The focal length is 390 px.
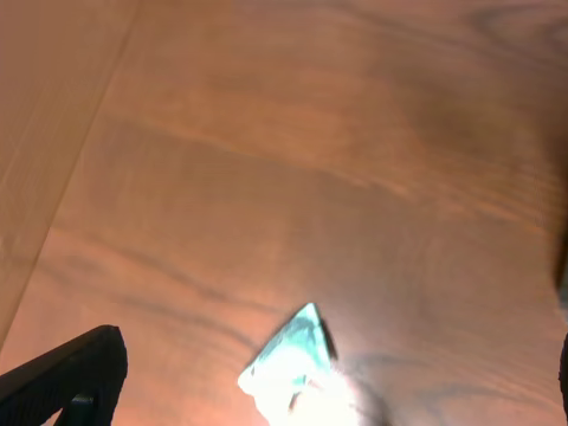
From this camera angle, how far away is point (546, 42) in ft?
1.487

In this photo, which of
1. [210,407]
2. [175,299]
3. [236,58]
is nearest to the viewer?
[210,407]

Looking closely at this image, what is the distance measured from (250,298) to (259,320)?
30 millimetres

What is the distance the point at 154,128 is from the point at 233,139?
133 mm

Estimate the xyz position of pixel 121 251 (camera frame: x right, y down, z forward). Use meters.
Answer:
(-0.235, 0.056, 0.573)

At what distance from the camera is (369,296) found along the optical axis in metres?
0.463

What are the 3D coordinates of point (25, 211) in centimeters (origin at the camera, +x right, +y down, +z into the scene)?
(-37.7, -0.3, 58.3)

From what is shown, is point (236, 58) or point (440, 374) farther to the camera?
point (236, 58)

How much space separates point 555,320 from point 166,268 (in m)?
0.487

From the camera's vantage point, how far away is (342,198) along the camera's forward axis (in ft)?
1.619

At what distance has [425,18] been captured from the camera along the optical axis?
0.503m

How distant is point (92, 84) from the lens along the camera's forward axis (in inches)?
24.51

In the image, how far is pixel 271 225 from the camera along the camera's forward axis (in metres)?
0.515

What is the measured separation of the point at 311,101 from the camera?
1.737 feet

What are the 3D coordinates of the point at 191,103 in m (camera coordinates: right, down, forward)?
(-0.138, -0.164, 0.584)

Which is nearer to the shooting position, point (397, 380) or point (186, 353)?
point (397, 380)

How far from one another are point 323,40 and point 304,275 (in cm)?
32.8

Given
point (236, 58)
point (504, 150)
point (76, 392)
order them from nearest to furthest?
point (76, 392) → point (504, 150) → point (236, 58)

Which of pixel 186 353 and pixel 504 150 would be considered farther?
pixel 186 353

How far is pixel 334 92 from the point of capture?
52.2 centimetres

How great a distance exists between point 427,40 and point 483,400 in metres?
0.447

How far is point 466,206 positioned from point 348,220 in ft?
0.472

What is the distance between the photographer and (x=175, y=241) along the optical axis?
55.1cm
